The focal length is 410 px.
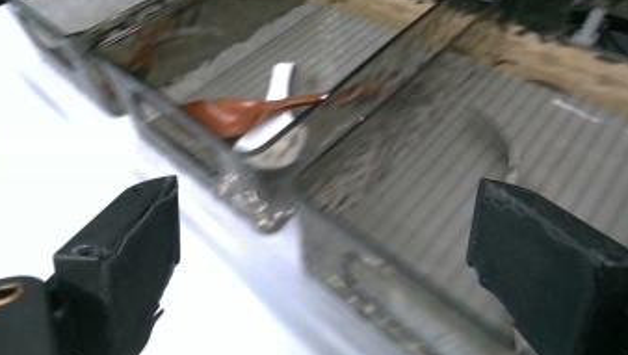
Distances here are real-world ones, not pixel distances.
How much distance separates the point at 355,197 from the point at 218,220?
3.50 inches

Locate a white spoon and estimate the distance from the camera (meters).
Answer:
(272, 118), 0.289 meters

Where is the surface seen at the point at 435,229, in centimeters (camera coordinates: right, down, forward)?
(7.2, 3.1, 24.9)

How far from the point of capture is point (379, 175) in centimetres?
26.7

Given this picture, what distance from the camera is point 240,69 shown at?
355mm

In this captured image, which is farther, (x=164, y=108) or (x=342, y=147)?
(x=164, y=108)

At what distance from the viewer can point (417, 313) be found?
0.165 m

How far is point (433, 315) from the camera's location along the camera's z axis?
0.512ft

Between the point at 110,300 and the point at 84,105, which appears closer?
the point at 110,300

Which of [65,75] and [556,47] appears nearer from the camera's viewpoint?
[556,47]

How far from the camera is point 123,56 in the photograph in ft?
0.953

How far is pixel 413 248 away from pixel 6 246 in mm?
260

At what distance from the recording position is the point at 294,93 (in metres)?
0.332

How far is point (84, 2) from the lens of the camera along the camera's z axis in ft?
1.293

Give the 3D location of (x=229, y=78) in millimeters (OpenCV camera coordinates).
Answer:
(-74, -86, 347)

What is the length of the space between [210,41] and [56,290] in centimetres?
31.1

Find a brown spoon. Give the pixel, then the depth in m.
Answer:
(238, 114), 0.283 m

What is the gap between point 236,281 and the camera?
232 mm

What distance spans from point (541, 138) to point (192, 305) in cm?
25.5
